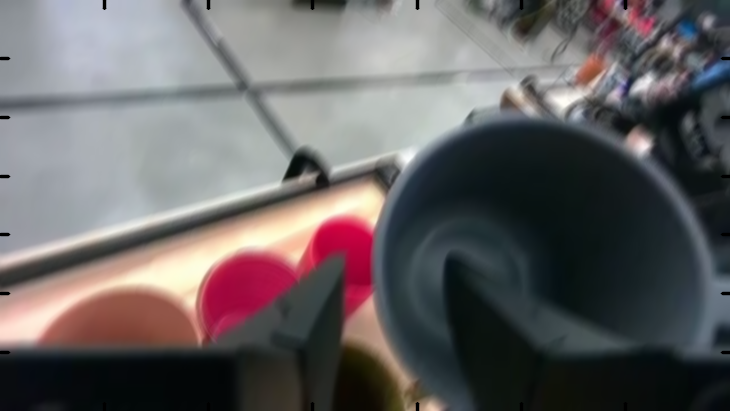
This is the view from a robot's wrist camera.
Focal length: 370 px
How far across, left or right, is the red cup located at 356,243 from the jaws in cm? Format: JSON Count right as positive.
{"right_cm": -2.3}
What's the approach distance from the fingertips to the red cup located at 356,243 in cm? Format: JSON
{"estimate_cm": 27.6}
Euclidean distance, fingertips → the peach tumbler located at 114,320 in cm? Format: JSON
{"estimate_cm": 22.9}
